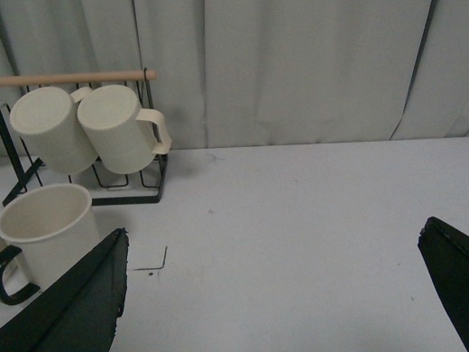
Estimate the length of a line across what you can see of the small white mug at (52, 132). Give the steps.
Real size ≈ 11.6 cm
Opposite edges: (49, 86), (56, 172)
Size in the image = √((56 - 49)² + (172 - 86)²) = 86 px
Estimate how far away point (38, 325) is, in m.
0.065
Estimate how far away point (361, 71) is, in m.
0.580
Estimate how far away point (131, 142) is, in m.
0.454
